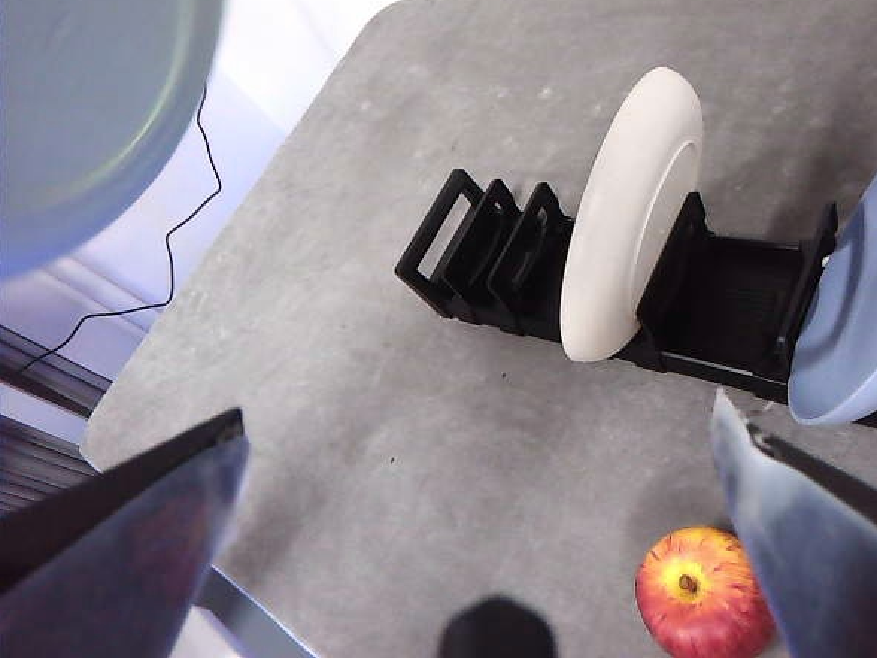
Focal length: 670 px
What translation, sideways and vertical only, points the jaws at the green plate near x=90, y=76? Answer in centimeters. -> 12.1 cm to the left, 6.1 cm up
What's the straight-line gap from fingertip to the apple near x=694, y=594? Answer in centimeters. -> ~27.6 cm
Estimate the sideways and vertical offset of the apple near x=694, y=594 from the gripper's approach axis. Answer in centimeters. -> 10.8 cm to the right, 20.0 cm down
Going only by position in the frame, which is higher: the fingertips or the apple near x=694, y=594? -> the fingertips
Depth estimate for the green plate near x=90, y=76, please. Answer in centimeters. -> ~20.7 cm
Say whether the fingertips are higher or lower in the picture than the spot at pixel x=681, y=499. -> higher
